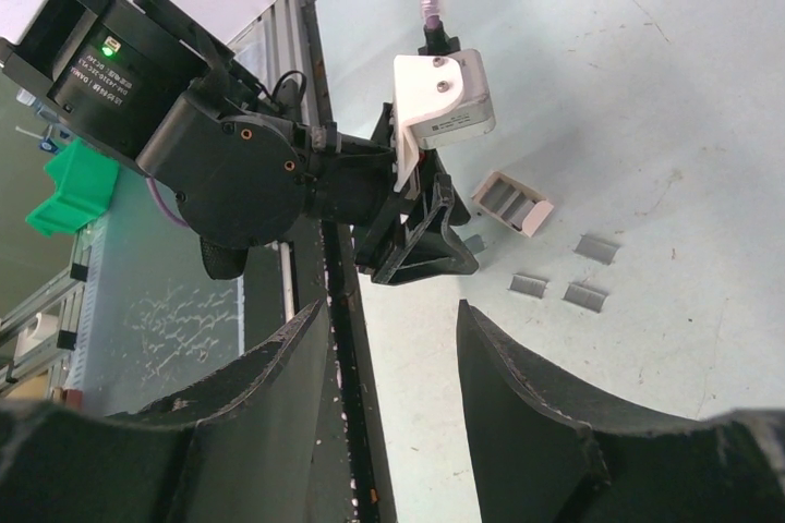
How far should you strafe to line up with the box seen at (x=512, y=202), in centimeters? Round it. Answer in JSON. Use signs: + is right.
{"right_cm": 10}
